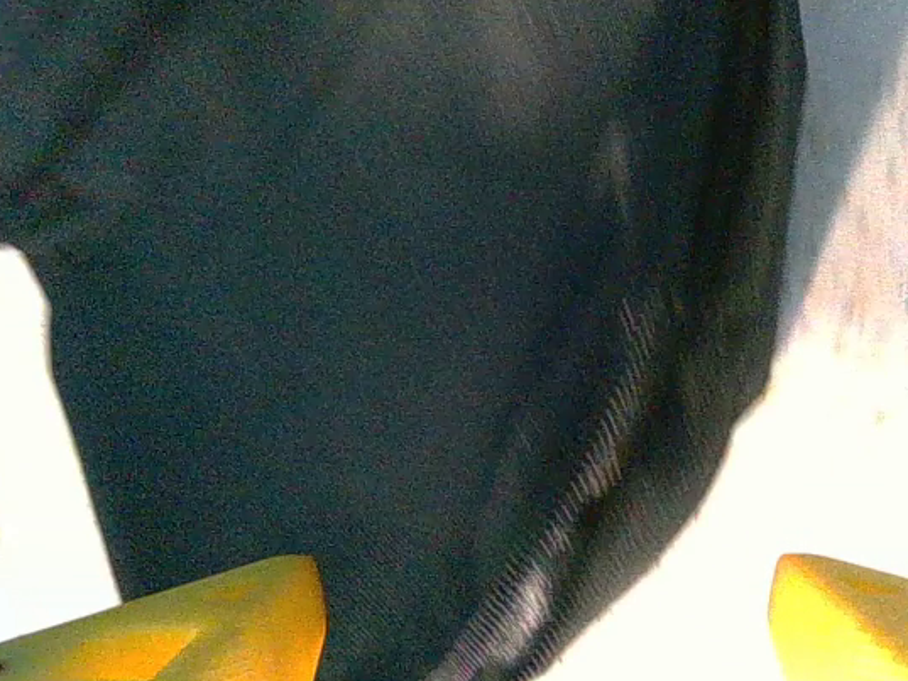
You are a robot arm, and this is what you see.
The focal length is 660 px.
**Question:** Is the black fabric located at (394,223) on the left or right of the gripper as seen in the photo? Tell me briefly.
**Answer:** From what I can see, left.

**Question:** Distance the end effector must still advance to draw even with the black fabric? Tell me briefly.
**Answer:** Around 77 millimeters forward.

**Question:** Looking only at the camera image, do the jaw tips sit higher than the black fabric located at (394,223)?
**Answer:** No.

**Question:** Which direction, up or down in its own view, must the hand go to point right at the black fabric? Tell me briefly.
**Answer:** Should be up.

